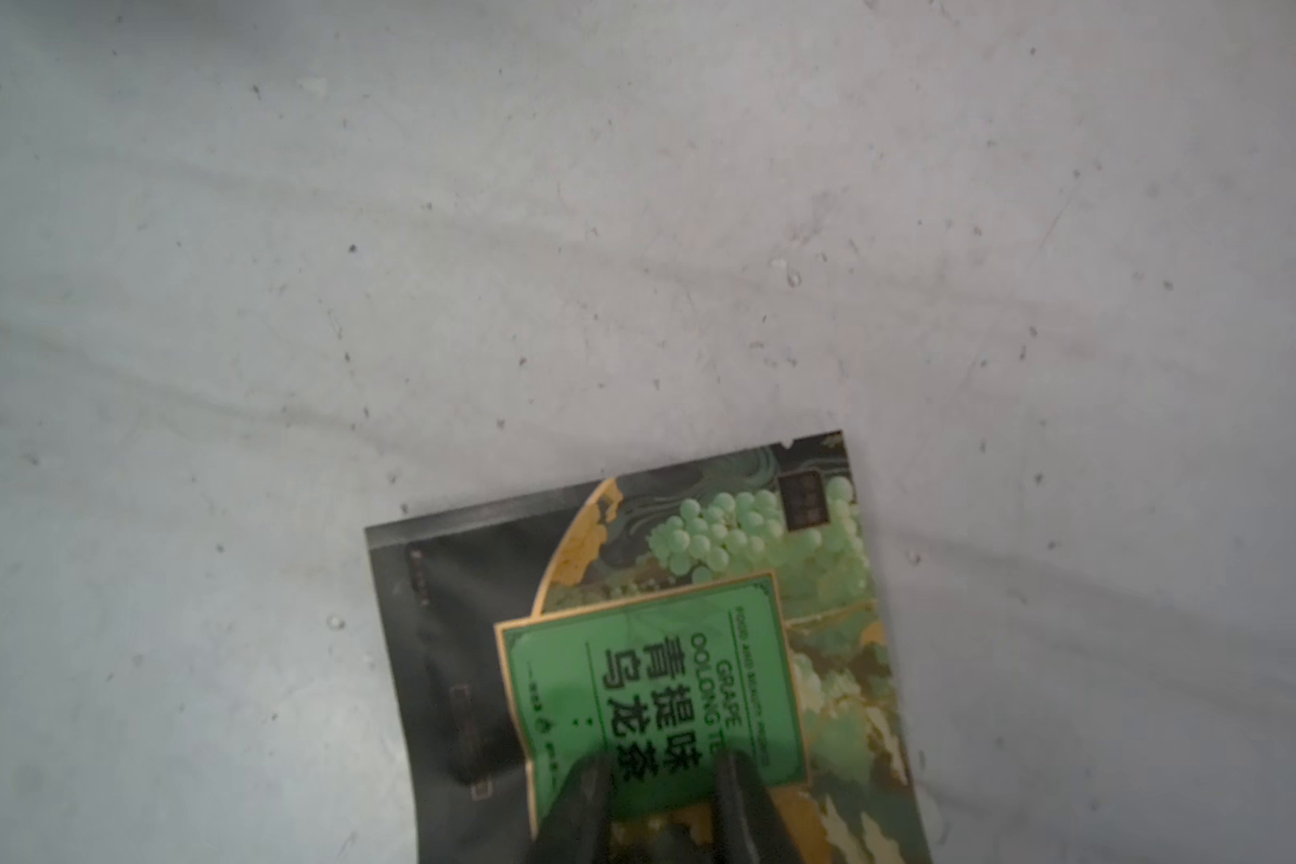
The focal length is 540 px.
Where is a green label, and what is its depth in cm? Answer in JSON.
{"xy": [659, 681], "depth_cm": 9.8}
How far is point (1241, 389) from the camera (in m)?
0.113
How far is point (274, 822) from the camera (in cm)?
9.3
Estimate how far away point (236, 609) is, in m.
0.101
